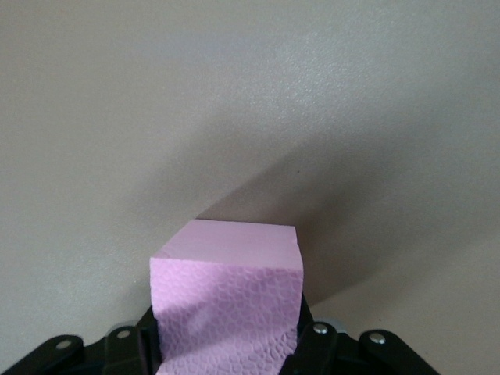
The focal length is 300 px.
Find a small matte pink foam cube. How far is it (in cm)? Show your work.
Pixel: (226, 279)
Opposite edges: (151, 297), (301, 297)
Span in pixels = 301 - 151 = 150 px
Physical span ~ 6.1 cm
Distance from the camera = focal length * physical span / span in pixels = 300 * 6.1 / 150 = 12.2 cm
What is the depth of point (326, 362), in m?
0.088
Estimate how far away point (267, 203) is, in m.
0.174
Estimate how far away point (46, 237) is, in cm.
19.6
